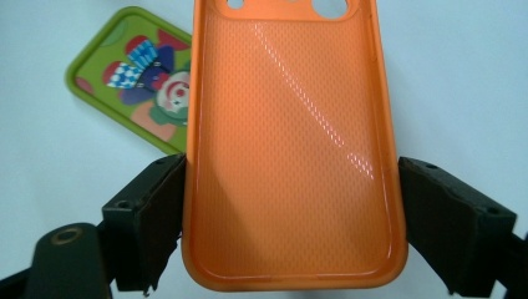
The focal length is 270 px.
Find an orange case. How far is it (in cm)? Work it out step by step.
Pixel: (294, 223)
Opposite edges: (188, 145), (392, 145)
Size in the image = 392 - 188 = 204 px
Physical size ~ 6.5 cm
Depth = focal length * physical size / size in the image = 270 * 6.5 / 204 = 8.6 cm
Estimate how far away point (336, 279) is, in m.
0.078
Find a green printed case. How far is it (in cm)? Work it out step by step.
Pixel: (127, 75)
Opposite edges: (119, 121), (178, 28)
Size in the image = sqrt((178 - 119)**2 + (121 - 28)**2) = 110 px
Physical size ~ 7.4 cm
Depth = focal length * physical size / size in the image = 270 * 7.4 / 110 = 18.2 cm
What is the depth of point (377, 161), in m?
0.091
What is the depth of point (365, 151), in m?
0.091
